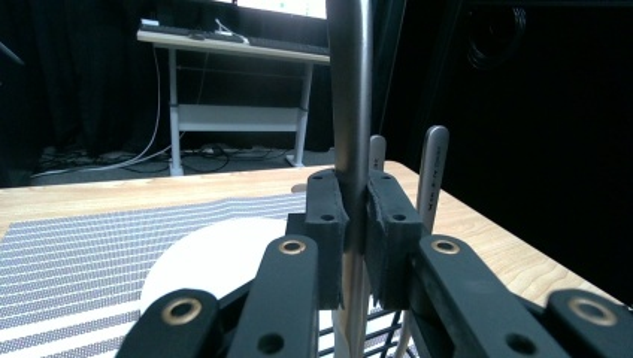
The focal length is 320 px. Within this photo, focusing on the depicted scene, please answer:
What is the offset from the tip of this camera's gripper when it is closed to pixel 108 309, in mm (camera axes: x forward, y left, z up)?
(156, 185, -103)

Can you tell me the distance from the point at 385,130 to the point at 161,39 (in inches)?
39.47

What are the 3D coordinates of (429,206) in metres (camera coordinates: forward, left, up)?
(0.148, -0.052, -0.013)

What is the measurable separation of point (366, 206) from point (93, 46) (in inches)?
80.03

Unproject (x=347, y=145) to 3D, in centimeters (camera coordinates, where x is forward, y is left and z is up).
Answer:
(9.0, -0.9, 0.9)

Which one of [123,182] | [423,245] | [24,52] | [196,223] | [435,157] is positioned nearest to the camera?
[423,245]

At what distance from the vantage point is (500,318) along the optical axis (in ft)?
0.168

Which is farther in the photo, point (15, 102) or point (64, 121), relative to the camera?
point (64, 121)

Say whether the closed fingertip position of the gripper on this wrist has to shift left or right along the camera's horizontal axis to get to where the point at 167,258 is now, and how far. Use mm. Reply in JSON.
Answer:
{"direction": "left", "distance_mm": 152}

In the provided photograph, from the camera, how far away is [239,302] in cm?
6.5

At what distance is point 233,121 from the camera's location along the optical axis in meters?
1.841

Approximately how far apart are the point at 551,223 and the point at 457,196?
0.401 meters

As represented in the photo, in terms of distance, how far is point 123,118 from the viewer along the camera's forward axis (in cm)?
181.8

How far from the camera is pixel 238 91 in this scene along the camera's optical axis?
6.464ft

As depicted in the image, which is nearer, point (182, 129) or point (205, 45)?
point (205, 45)

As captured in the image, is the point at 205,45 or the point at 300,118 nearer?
the point at 205,45

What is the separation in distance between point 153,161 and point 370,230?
203.1 cm

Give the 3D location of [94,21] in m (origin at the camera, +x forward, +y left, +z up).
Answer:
(1.594, 1.098, 0.783)

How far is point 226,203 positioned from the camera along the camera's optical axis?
442mm

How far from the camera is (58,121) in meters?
1.712

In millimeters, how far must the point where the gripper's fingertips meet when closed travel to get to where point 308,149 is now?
2332

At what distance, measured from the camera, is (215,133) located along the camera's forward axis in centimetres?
212.1

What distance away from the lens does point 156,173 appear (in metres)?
1.759

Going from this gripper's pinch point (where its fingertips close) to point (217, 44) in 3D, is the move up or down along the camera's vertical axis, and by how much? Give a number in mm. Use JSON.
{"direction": "up", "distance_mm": 554}

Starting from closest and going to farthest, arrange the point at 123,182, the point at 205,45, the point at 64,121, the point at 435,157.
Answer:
the point at 435,157
the point at 123,182
the point at 205,45
the point at 64,121

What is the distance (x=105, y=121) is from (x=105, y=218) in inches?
68.15

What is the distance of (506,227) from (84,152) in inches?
84.90
